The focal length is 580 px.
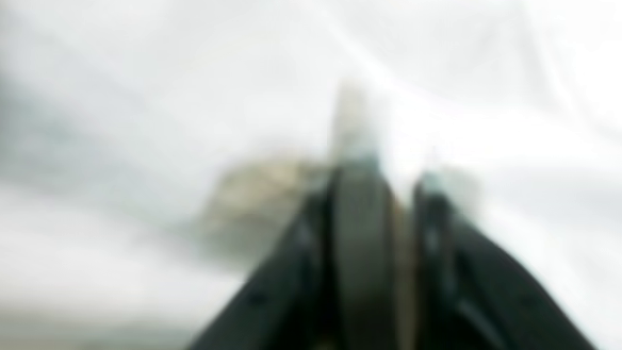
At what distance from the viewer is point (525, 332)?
7.1 centimetres

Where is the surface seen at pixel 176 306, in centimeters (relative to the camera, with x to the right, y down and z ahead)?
(-2.4, 2.5, 10.9)

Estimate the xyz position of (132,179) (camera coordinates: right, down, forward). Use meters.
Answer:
(-0.032, 0.001, 0.114)

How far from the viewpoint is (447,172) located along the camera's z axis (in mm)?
114

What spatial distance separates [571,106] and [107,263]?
0.095 m

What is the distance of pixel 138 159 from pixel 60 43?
0.97 inches

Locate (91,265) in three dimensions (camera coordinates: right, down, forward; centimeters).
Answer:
(-3.9, 1.7, 11.1)

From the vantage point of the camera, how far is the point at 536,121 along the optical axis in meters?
0.116

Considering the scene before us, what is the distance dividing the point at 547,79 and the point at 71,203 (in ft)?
0.311

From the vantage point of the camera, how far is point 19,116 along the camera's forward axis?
0.376 feet

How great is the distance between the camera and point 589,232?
0.371ft

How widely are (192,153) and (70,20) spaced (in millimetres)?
31

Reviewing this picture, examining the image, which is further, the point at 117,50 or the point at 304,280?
the point at 117,50

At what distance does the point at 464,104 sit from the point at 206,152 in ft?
0.169

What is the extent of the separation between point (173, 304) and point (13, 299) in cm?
2.7

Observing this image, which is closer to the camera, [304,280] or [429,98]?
[304,280]

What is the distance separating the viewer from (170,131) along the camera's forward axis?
0.380 ft

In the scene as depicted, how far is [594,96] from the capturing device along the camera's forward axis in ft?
0.383

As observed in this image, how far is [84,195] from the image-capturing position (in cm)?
11.4

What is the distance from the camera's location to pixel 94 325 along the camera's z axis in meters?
0.109
